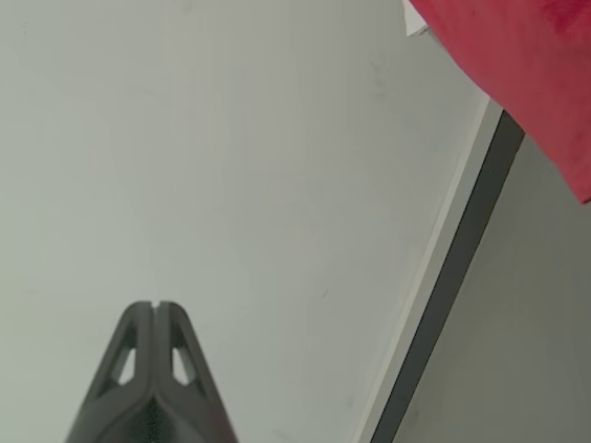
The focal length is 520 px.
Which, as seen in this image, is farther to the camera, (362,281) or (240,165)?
(362,281)

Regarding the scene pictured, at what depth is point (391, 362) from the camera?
2.744 ft

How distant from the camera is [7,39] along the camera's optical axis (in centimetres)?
52.0

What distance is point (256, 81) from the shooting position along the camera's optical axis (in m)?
0.621

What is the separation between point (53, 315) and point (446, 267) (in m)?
0.556

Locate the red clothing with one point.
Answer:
(550, 4)

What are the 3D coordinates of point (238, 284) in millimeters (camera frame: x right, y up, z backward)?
(-79, -86, -716)

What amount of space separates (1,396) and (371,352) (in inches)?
22.62

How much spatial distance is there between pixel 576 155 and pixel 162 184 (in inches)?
17.90

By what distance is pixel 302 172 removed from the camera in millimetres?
681

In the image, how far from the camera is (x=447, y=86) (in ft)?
2.277

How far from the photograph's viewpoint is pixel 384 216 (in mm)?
740

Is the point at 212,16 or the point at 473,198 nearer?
the point at 212,16

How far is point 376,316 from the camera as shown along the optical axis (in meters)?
0.803

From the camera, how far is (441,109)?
70.3cm

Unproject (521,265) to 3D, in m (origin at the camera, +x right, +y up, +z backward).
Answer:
(0.274, -0.058, -0.723)

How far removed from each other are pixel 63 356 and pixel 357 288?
0.438m

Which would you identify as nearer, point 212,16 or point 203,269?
point 212,16
